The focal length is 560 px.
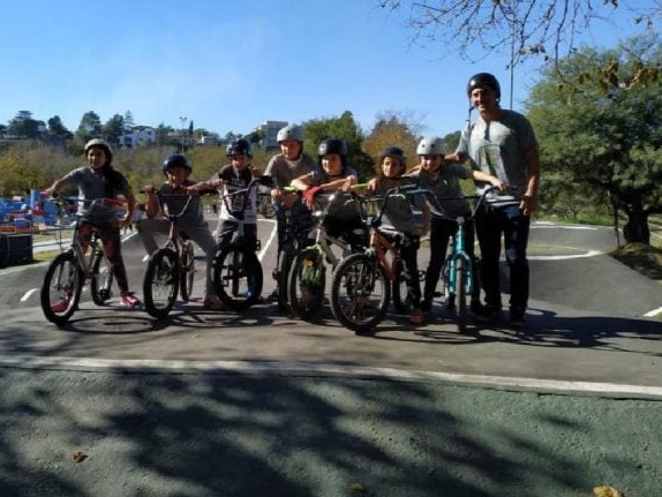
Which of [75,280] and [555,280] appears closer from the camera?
[75,280]

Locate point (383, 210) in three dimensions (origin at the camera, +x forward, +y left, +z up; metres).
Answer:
(5.24, -0.48, 0.35)

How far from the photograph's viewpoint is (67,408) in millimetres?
3394

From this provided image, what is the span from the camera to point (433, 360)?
4.25 metres

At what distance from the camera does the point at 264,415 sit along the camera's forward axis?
3.30 meters

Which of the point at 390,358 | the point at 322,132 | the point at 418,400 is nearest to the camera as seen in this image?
the point at 418,400

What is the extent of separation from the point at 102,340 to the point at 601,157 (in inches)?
1146

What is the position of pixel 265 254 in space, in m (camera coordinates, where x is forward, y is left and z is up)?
(19.09, 2.24, -0.19)

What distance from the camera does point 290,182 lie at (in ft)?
19.1

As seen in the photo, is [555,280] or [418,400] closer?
[418,400]

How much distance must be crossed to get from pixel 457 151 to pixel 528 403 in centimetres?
275

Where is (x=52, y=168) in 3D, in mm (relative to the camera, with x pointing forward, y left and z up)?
(70073, 36096, 10277)

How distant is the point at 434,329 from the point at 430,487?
2.67 m

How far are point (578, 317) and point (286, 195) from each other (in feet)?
11.8

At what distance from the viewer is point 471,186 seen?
3791cm

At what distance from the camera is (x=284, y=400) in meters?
3.45

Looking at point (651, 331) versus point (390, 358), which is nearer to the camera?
point (390, 358)

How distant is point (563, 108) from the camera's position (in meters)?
28.9

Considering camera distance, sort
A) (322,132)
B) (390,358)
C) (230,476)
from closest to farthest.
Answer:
1. (230,476)
2. (390,358)
3. (322,132)

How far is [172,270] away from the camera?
579 centimetres

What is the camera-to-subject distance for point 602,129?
28.5 meters

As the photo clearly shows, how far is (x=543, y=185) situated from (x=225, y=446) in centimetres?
2950

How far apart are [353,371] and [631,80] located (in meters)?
6.81
